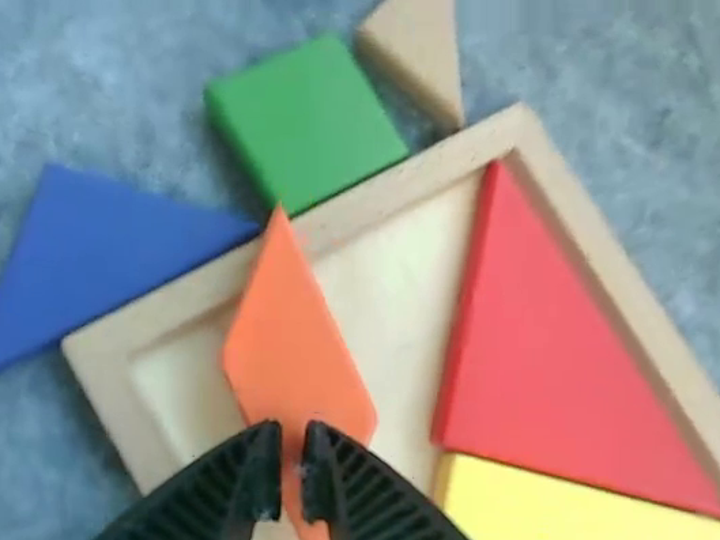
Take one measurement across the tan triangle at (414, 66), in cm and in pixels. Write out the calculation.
Physical span ≈ 1.7 cm
Edges: (378, 69), (459, 63)
Span in the image = √((459 − 378)² + (69 − 63)²) = 81 px
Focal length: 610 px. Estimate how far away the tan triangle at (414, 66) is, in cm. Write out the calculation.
Depth = focal length × physical span / span in the image = 610 × 1.7 / 81 = 12.8 cm
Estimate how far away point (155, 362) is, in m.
0.112
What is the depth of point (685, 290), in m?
0.131
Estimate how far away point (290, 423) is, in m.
0.106
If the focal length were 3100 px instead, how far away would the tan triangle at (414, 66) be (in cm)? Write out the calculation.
Depth = focal length × physical span / span in the image = 3100 × 1.7 / 81 = 65.1 cm
